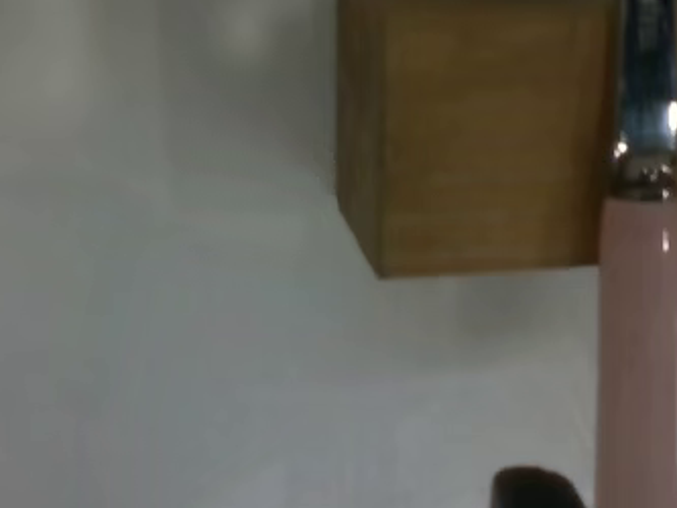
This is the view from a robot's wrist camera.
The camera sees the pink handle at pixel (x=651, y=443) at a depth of 0.14 m.
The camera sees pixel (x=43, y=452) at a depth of 0.17 m.
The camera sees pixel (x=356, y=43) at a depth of 0.15 m.
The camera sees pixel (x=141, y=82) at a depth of 0.16 m.
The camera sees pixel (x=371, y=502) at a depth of 0.18 m.
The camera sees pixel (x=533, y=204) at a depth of 0.14 m.
